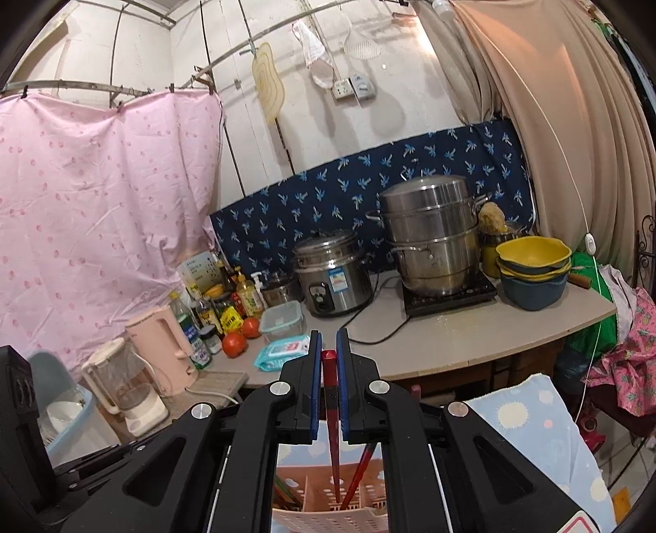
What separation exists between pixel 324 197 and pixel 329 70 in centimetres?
52.0

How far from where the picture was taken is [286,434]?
0.215 feet

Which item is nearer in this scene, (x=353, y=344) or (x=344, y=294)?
(x=353, y=344)

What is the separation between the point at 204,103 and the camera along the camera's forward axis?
3.039 feet

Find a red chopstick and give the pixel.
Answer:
(333, 442)

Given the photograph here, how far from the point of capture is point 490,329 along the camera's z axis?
529mm

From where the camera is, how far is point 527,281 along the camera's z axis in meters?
0.48

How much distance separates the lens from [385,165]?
0.90 meters

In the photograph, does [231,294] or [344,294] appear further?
[231,294]

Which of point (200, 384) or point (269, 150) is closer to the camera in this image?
point (200, 384)

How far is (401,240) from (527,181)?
0.61 meters

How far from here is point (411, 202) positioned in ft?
2.02

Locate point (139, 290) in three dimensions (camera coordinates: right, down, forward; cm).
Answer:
(-67.7, 5.3, 71.9)

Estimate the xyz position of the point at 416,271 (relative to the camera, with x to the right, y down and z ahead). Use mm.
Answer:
(241, -13, 681)

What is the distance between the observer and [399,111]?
91.1 centimetres

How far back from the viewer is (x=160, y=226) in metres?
0.87

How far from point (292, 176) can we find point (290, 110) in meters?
0.36

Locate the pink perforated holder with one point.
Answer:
(328, 521)

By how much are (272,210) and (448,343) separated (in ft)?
2.87
